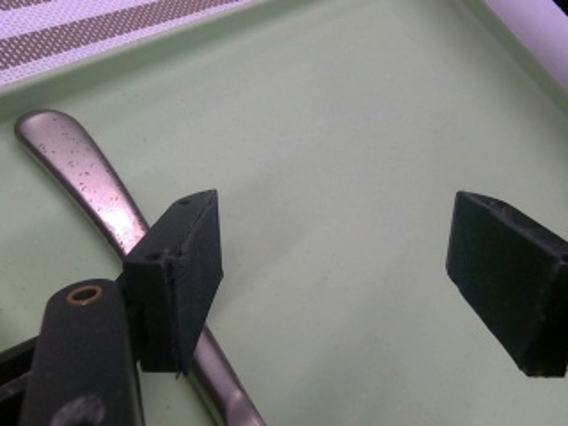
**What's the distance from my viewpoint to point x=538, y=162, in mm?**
~259 mm

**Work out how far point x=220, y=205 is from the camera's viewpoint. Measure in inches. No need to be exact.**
~6 in

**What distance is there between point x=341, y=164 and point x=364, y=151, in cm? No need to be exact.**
~2 cm

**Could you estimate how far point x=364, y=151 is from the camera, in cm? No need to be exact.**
~19 cm

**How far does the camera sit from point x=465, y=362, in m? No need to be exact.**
~0.16 m

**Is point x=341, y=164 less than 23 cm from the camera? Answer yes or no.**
yes

